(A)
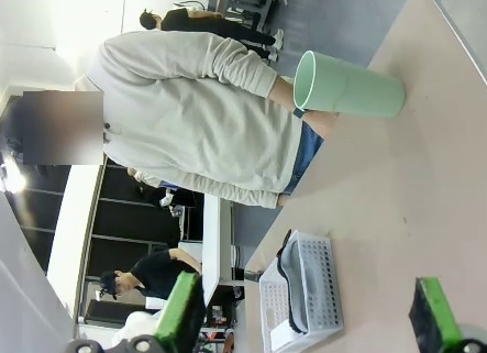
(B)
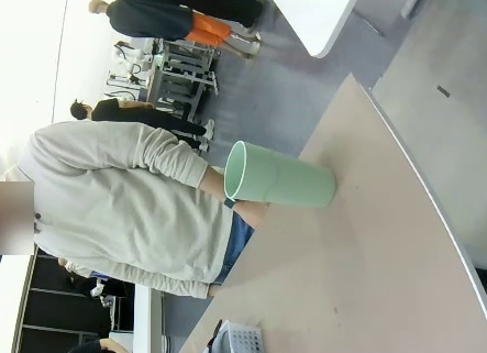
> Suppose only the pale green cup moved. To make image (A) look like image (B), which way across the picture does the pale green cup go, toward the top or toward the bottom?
toward the bottom
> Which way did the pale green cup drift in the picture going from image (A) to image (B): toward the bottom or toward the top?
toward the bottom
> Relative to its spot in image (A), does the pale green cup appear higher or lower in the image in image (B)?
lower
